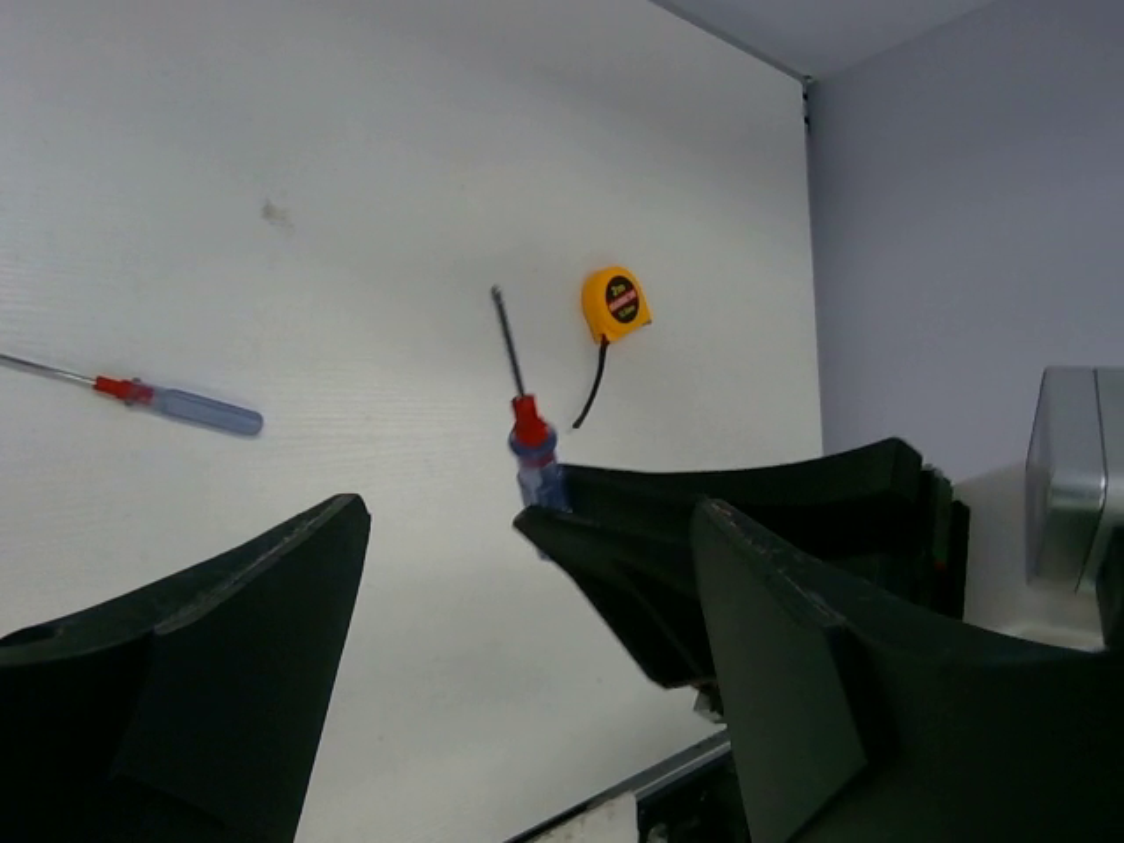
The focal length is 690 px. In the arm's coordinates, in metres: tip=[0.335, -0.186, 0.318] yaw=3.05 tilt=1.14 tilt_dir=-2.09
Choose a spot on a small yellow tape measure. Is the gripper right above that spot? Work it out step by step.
Small yellow tape measure: pixel (613, 302)
Spot straight below the gripper: (178, 497)
Gap right in the image: about 0.304 m
Gap up in the image: about 0.158 m
Image right, in the arm's axes = (cos(yaw), sin(yaw)) = (cos(3.05), sin(3.05)) = (-0.996, 0.091)
Image up, in the arm's axes = (-sin(yaw), cos(yaw)) = (-0.091, -0.996)
Move = gap right * image right + gap up * image up = 0.304 * (-0.996, 0.091) + 0.158 * (-0.091, -0.996) = (-0.317, -0.130) m
Target = tip + move = (0.335, -0.186) + (-0.317, -0.130) = (0.018, -0.316) m
Distance to move = sqrt((-0.317)^2 + (-0.130)^2) = 0.343 m
Lined up (within 0.02 m)? 0.343 >= 0.02, so no
